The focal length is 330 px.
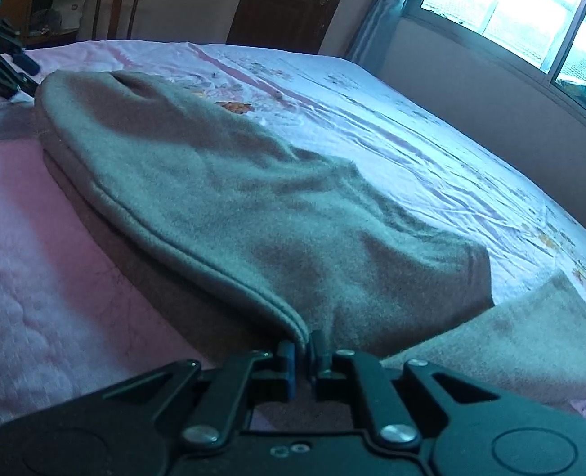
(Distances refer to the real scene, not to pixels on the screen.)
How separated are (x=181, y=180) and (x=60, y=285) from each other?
0.344ft

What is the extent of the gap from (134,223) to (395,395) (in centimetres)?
15.2

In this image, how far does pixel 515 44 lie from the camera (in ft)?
4.269

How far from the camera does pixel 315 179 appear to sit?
274mm

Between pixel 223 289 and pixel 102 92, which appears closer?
pixel 223 289

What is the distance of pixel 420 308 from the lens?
0.201 metres

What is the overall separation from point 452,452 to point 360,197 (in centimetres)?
25.3

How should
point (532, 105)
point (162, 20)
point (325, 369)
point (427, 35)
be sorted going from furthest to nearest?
point (162, 20) > point (427, 35) > point (532, 105) > point (325, 369)

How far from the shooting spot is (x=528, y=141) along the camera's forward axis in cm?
126.7

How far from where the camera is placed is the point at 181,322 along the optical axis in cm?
14.9

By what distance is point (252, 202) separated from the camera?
9.41 inches

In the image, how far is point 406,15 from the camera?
145.1 cm

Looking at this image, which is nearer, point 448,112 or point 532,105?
point 532,105

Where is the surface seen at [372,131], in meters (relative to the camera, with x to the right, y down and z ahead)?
(0.138, -0.188, 0.559)

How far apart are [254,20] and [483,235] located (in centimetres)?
231.3

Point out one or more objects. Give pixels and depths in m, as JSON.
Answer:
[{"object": "pink bed", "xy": [26, 260], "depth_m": 0.145}, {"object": "pants", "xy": [265, 206], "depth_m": 0.242}]

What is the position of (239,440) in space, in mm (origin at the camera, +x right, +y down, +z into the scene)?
(-10, 37, 53)

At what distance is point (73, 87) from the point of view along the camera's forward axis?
0.744 ft
